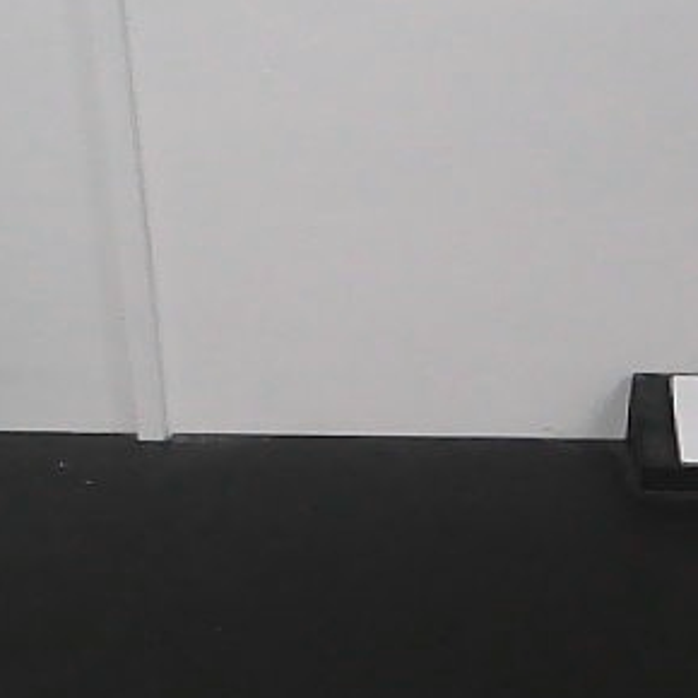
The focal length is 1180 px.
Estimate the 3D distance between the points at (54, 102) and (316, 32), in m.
0.225
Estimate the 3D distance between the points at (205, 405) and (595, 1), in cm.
48.6
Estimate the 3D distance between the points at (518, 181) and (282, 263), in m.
0.214
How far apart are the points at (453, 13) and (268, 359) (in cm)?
34.1
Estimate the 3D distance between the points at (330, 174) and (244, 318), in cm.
15.3
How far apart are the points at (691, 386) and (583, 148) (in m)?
0.227
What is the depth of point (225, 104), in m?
0.963
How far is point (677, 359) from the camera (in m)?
1.041
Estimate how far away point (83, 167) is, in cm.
98.7
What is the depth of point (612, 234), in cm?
99.7
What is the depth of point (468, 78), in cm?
94.5
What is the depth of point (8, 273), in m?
1.037
